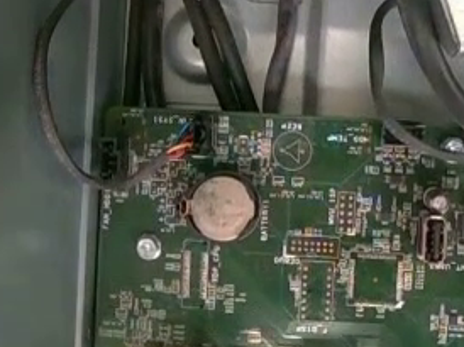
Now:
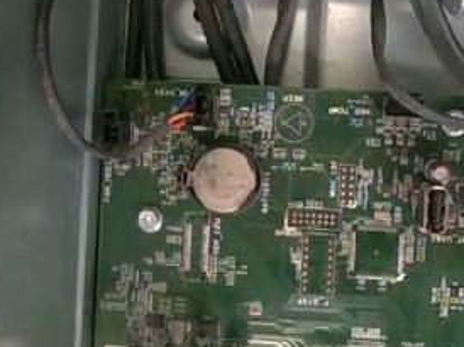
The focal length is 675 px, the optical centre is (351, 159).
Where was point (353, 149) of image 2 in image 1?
[351, 177]
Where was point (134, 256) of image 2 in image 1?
[133, 283]
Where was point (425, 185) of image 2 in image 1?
[424, 213]
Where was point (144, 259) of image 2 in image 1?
[143, 287]
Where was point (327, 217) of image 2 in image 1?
[326, 245]
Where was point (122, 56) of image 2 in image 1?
[121, 83]
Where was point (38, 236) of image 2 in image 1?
[36, 268]
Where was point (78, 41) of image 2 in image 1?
[77, 71]
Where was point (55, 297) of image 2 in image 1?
[53, 327]
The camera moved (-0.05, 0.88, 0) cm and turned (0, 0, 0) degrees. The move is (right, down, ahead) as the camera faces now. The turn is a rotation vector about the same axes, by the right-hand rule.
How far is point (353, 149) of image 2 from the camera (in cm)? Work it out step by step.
In image 1: (351, 177)
Lens distortion: small
With the camera's turn undone = (351, 177) rotated by (0, 0, 0) degrees = (351, 177)
Shift in y = 177 - 149 = 28 px
Pixels from centre = 177 - 159 = 18 px
Depth = (focal length * move down - pixels from centre * move ahead) / shift = (675 * 0.88 - 18 * 0) / 28 = (594 - 0) / 28 = 594 / 28 = 21.2 cm
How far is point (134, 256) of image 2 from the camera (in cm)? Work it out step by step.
In image 1: (133, 283)
Lens distortion: small
With the camera's turn undone = (133, 283) rotated by (0, 0, 0) degrees = (133, 283)
Shift in y = 283 - 256 = 27 px
Pixels from centre = 283 - 159 = 124 px
Depth = (focal length * move down - pixels from centre * move ahead) / shift = (675 * 0.88 - 124 * 0) / 27 = (594 - 0) / 27 = 594 / 27 = 22.0 cm
